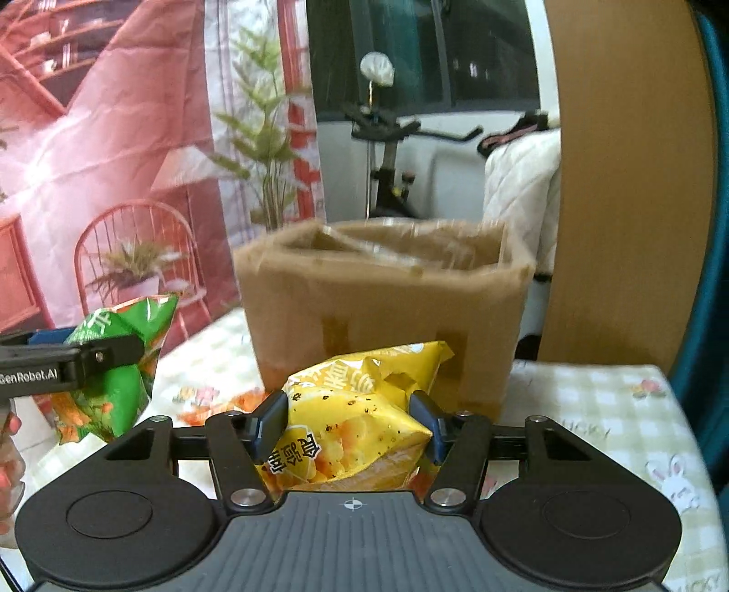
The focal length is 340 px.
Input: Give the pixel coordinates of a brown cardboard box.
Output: x=382, y=313
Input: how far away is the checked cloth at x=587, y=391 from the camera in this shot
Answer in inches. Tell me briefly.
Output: I'd estimate 16.4 inches.
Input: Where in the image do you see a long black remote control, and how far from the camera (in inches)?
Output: I can't spot any long black remote control.
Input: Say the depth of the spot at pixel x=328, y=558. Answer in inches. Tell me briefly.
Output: I'd estimate 1.7 inches.
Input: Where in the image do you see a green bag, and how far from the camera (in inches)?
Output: x=118, y=396, 6.6 inches
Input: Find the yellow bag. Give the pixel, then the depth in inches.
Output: x=356, y=428, 4.3 inches
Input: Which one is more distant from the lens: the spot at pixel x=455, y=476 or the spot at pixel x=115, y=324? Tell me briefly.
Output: The spot at pixel x=115, y=324 sits farther back.
